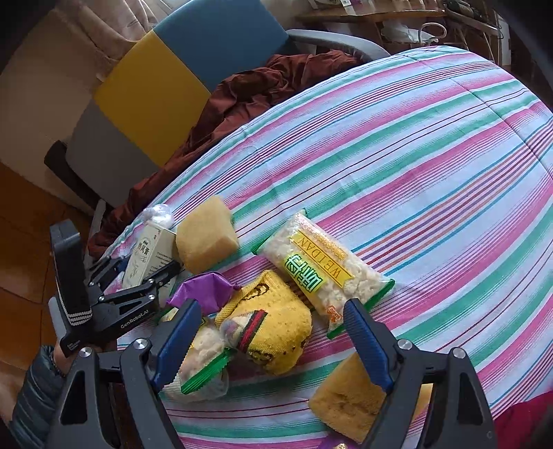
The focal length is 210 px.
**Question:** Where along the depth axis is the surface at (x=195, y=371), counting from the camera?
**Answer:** 13.1cm

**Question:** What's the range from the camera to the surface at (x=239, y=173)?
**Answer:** 26.4cm

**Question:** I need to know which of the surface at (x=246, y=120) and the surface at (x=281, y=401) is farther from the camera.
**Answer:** The surface at (x=246, y=120)

